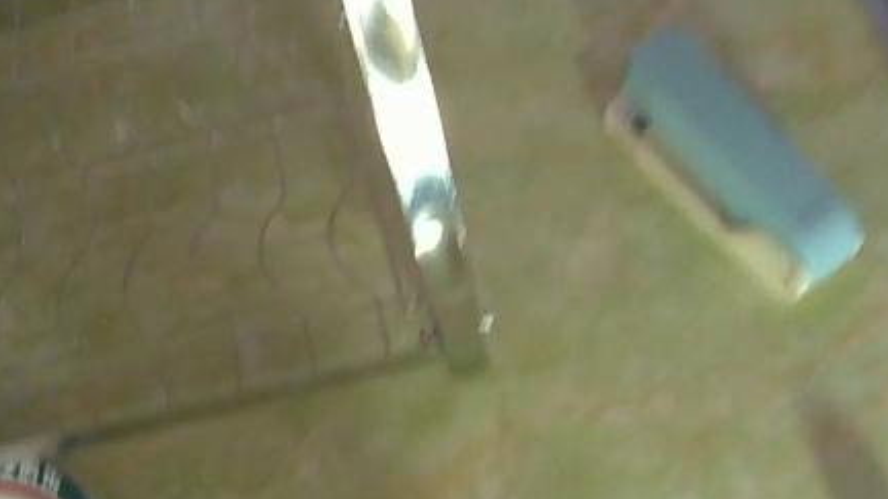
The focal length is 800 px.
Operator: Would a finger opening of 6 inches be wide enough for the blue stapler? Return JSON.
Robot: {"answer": true}
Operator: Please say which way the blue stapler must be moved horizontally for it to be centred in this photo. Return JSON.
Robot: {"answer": "left"}
